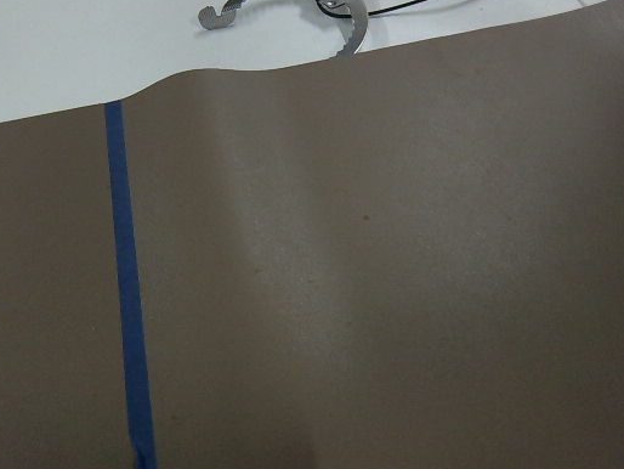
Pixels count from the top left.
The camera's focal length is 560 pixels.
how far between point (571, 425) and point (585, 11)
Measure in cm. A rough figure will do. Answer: 26 centimetres.
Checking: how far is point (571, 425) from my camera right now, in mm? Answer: 234 millimetres.
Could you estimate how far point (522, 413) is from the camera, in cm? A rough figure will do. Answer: 24 centimetres.
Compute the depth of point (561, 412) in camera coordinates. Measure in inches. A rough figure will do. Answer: 9 inches.
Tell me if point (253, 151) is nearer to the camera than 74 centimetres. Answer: Yes.
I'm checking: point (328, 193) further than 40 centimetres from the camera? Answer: No.
